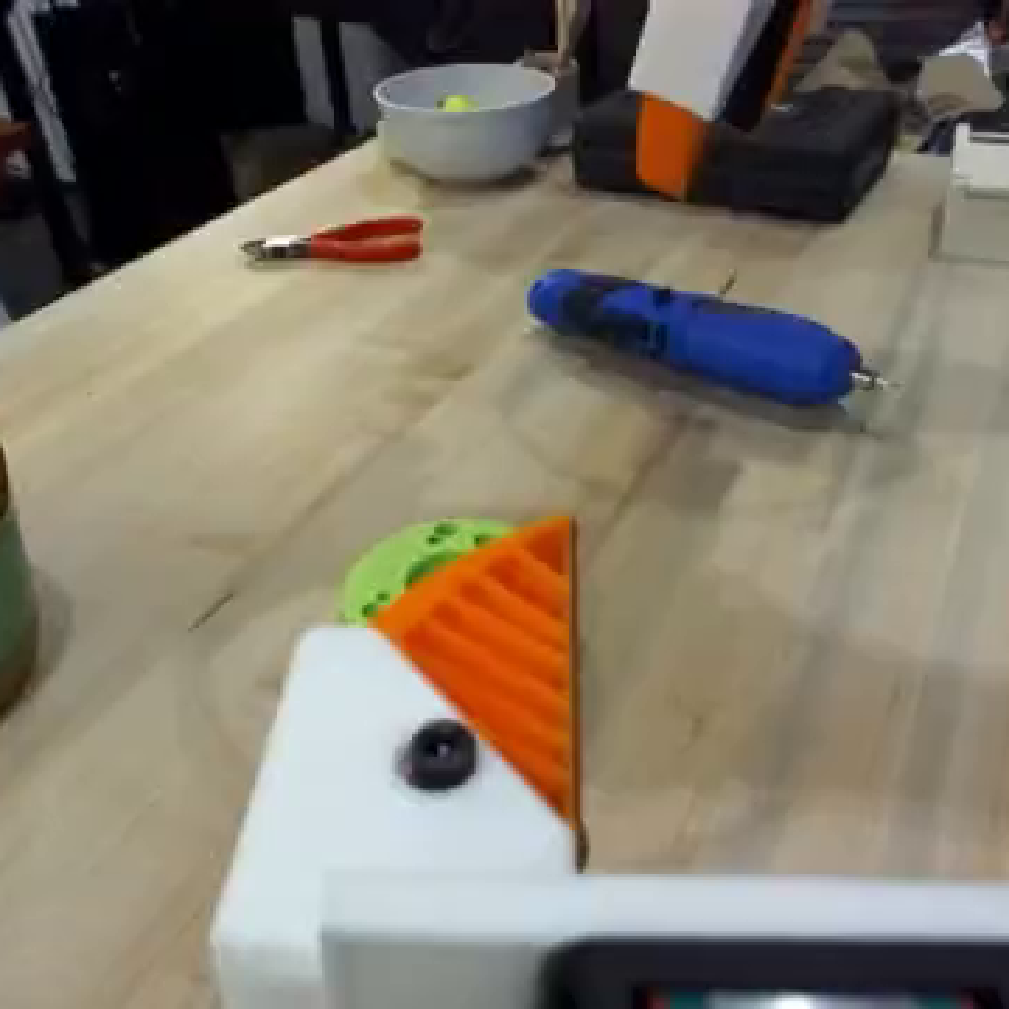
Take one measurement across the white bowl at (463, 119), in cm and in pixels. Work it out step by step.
Actual span: about 14.6 cm
Edge pixels: (377, 127), (554, 121)
Span in the image = sqrt((554 - 377)^2 + (127 - 121)^2) = 177 px
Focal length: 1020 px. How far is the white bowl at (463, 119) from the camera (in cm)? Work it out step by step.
Depth = focal length * actual span / span in the image = 1020 * 14.6 / 177 = 84.1 cm
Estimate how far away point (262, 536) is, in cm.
47.9
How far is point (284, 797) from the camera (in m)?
0.125
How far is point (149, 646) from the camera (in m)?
0.420
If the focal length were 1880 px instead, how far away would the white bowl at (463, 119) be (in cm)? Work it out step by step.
Depth = focal length * actual span / span in the image = 1880 * 14.6 / 177 = 155.1 cm
